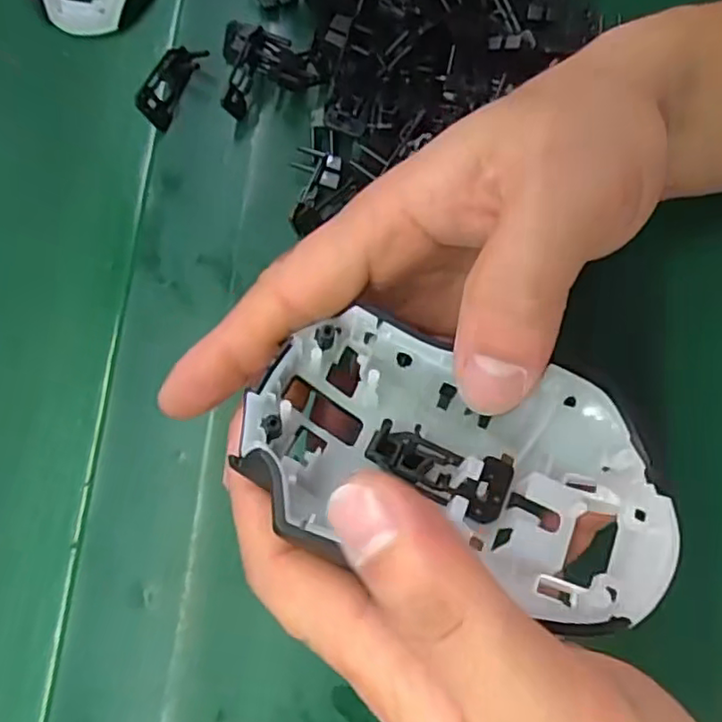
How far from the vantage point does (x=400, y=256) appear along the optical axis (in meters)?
0.18

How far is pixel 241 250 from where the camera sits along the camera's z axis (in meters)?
0.30

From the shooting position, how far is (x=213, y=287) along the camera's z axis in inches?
11.86

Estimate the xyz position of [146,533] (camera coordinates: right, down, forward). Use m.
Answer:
(-0.095, 0.077, 0.277)

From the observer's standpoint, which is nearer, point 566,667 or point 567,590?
point 566,667

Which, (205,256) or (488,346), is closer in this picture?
(488,346)

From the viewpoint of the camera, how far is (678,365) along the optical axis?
1.357ft

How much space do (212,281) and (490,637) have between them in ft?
0.74

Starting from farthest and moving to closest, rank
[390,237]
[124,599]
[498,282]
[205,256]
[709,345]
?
1. [709,345]
2. [205,256]
3. [124,599]
4. [390,237]
5. [498,282]

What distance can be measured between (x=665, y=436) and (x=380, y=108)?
0.29 metres

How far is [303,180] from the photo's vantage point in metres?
0.30

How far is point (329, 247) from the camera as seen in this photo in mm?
178

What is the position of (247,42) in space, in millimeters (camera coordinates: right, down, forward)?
(-54, -152, 299)

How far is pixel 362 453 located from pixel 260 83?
0.21m

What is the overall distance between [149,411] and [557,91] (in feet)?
0.70

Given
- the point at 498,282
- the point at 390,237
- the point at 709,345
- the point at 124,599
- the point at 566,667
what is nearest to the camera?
the point at 566,667

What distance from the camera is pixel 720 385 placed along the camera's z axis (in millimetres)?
411

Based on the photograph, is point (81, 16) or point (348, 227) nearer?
point (348, 227)

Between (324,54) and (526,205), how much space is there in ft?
0.64

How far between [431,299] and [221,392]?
7.9 cm

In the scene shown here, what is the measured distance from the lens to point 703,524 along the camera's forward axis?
42.5 cm

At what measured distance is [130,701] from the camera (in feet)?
0.88

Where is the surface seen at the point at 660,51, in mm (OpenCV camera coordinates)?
(99, -103, 208)
